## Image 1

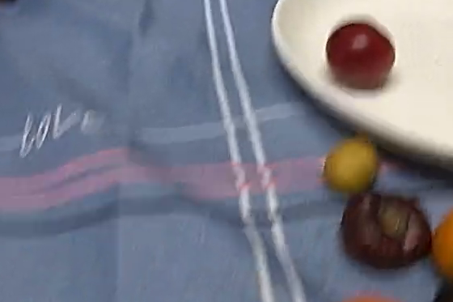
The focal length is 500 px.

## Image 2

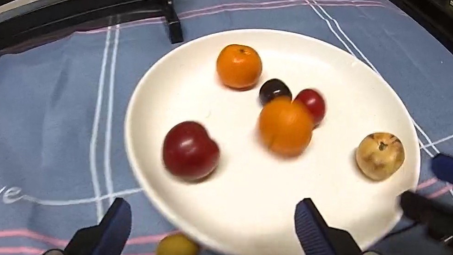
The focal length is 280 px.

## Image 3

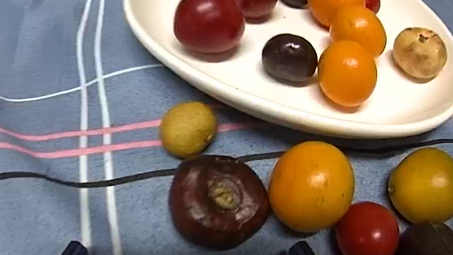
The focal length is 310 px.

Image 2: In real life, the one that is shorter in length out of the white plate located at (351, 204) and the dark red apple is the dark red apple.
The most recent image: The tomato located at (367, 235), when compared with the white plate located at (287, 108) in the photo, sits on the right.
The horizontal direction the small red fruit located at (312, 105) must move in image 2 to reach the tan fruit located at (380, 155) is right.
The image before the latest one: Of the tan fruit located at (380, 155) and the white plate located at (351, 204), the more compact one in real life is the tan fruit.
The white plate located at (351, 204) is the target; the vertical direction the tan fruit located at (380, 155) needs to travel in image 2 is down.
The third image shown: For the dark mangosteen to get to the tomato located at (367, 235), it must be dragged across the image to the right.
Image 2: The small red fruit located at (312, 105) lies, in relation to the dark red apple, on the right side of it in the image.
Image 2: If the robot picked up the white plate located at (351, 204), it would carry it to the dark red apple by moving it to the left in the frame.
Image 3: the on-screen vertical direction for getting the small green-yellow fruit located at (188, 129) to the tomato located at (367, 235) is down
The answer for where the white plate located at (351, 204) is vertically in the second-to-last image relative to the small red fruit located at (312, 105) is down.
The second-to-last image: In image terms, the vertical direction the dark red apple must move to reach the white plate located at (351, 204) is down.
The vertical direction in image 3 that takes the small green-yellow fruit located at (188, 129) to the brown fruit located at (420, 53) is up.
